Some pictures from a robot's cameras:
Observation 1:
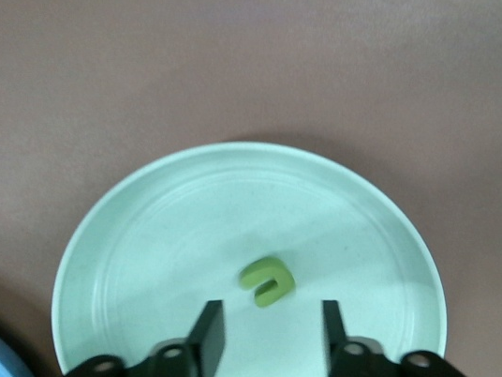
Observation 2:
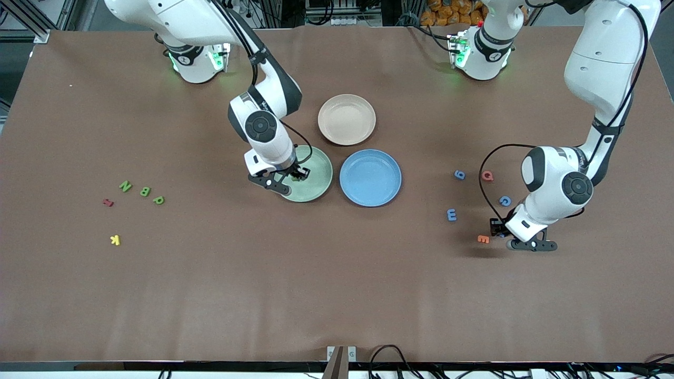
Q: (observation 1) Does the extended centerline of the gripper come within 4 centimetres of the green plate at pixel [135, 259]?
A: No
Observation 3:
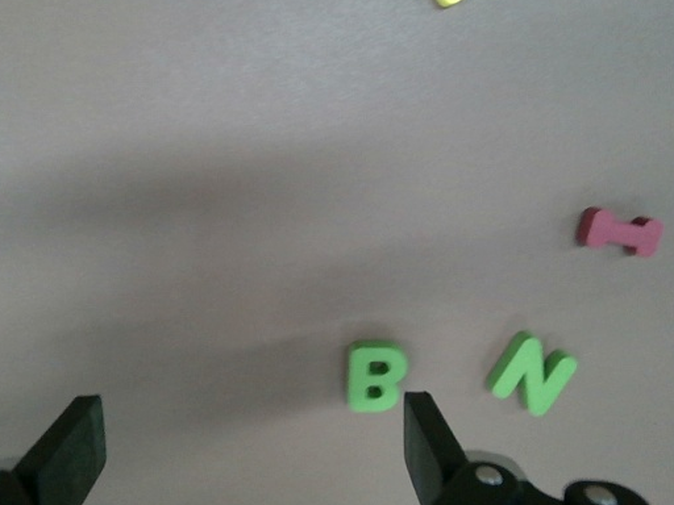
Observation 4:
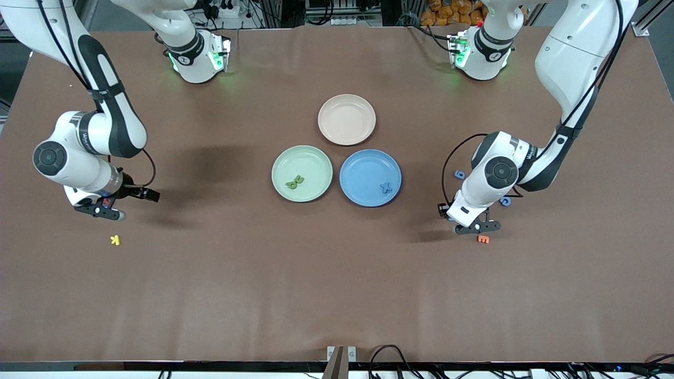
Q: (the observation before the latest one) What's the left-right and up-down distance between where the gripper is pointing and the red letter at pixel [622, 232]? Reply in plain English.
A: Adjust 15.4 centimetres right and 4.7 centimetres up.
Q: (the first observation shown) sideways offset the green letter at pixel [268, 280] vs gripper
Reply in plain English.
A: 0.4 centimetres left or so.
